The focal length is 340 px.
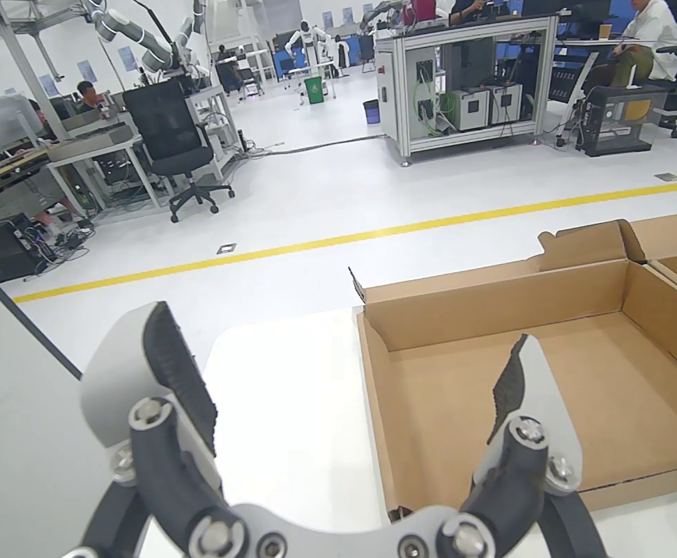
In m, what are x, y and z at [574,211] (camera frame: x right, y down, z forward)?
(1.434, -0.415, 2.019)

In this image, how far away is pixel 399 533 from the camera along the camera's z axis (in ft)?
0.185

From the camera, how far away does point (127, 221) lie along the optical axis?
327.1 cm

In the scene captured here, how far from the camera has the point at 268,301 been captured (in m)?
1.820

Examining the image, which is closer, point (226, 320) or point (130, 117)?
point (226, 320)

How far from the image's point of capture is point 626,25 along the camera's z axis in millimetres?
2685

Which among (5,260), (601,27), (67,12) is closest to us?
(601,27)

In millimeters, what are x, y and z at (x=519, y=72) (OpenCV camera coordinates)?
(1593, -1817, 3015)

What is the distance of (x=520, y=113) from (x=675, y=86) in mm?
1310

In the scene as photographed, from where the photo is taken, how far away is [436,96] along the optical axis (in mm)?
2875

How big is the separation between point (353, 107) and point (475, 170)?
2.781 metres

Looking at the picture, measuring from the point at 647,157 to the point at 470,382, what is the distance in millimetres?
3197

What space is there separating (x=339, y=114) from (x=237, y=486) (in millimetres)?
5083

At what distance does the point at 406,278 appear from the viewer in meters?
1.761

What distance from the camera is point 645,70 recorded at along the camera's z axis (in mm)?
2511

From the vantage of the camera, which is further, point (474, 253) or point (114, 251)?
point (114, 251)

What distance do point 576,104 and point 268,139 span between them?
10.929ft

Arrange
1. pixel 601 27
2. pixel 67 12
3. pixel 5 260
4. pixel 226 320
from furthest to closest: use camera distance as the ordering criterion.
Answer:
1. pixel 67 12
2. pixel 5 260
3. pixel 601 27
4. pixel 226 320

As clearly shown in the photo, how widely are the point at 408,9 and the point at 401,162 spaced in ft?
3.809

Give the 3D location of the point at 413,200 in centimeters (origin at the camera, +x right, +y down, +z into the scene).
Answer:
(54.2, -55.7, 246.0)

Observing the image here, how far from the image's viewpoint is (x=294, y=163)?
141.81 inches

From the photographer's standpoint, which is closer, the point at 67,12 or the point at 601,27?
the point at 601,27

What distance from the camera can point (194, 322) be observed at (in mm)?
1791
